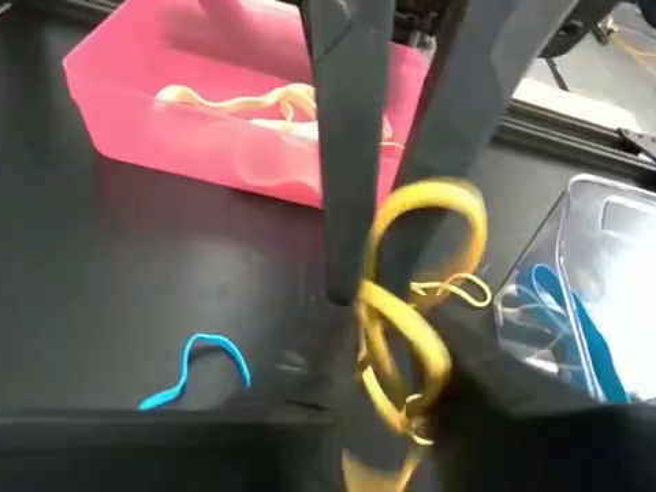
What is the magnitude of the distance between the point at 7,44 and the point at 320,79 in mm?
463

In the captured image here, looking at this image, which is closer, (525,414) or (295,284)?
(525,414)

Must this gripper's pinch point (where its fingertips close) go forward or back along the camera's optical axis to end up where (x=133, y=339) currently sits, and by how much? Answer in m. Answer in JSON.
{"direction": "forward", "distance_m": 0.146}

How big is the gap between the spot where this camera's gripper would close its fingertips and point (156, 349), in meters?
0.187

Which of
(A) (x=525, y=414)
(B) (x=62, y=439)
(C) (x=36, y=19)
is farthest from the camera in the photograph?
(C) (x=36, y=19)

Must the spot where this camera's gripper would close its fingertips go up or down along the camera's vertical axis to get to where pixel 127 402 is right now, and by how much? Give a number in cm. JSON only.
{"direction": "down", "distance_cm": 6.1}

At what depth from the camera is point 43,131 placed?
13.53 inches

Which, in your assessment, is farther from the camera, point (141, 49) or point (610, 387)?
point (141, 49)

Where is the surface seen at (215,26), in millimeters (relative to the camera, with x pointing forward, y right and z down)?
(423, -106, -206)

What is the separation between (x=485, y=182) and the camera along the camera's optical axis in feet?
1.430

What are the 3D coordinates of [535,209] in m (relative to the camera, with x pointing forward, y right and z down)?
(0.426, 0.203, -0.035)

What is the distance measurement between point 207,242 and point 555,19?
0.272m

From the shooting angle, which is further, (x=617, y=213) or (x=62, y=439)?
(x=617, y=213)

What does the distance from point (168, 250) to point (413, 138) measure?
255 millimetres

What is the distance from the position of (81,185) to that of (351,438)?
0.817 ft

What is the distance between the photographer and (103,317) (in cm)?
25.8

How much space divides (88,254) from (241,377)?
0.125 metres

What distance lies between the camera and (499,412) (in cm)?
6.6

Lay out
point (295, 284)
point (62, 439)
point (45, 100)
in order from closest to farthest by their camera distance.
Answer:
point (62, 439), point (295, 284), point (45, 100)

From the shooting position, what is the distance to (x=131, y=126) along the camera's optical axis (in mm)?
314

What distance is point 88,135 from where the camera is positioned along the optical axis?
1.156 ft

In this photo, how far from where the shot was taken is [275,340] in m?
0.273

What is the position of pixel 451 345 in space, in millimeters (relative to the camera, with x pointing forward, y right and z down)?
(85, 24, 19)

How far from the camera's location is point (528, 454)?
0.058 meters

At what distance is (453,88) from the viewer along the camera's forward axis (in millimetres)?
71

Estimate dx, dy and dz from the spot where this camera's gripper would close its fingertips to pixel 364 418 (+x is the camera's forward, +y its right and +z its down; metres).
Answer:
(0.145, 0.005, 0.080)

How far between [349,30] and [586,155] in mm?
529
